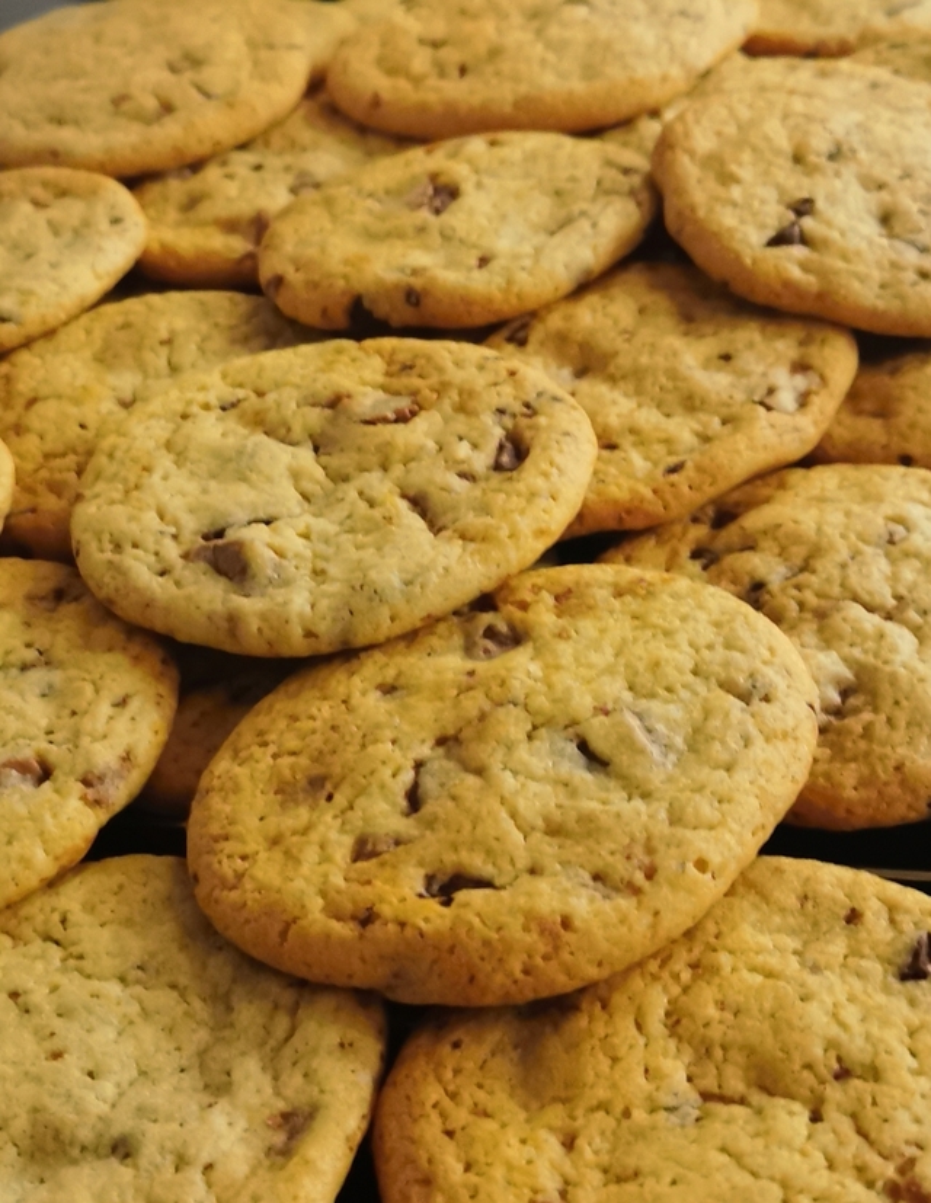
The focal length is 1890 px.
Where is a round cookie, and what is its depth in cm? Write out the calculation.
Position in the image: (506, 792)
Opposite edges: (197, 896), (812, 687)
Apparent span = √((812 - 197)² + (896 - 687)²) = 650 px
Physical span ≈ 7.5 cm
Depth = focal length · physical span / apparent span = 1890 · 7.5 / 650 = 21.8 cm
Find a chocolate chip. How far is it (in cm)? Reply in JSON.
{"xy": [453, 886], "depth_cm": 21.1}
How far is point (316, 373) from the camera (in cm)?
26.3
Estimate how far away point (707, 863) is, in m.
0.210
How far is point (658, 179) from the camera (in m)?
0.285
